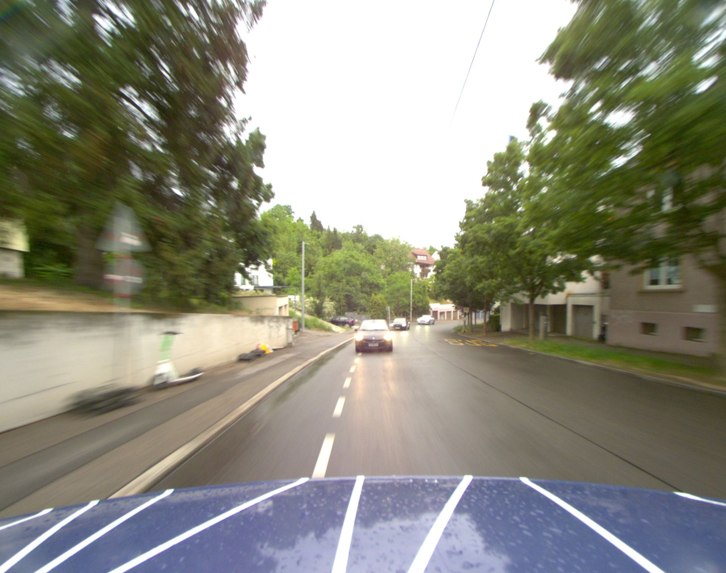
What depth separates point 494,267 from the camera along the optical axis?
19.7 m

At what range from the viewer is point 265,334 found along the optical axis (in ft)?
42.8

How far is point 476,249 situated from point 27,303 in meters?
16.3

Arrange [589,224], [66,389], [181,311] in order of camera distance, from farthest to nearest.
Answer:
[589,224] > [181,311] > [66,389]

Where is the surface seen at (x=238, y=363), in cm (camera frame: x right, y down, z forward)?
(-394, 244, 985)

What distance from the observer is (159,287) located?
7.89m

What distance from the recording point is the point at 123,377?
5.63 meters

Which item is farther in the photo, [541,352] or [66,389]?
[541,352]

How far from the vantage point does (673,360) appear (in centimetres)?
1087

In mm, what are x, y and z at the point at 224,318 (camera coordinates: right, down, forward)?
(-4502, 1046, 10213)

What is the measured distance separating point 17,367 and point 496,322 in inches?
1373

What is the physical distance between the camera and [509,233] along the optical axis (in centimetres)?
1477

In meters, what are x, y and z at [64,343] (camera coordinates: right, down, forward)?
(-4.39, 0.84, 4.59)

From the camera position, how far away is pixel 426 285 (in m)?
70.8

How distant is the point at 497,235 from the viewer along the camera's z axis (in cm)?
1485

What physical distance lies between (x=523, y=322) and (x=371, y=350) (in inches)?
812

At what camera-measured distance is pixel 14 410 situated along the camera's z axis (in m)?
3.83

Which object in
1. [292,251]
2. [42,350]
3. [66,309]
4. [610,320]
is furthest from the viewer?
[292,251]

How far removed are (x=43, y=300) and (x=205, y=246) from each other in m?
3.41

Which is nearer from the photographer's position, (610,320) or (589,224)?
(589,224)

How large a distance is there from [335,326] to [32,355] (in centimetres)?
3050

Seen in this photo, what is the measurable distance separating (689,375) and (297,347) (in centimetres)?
1479
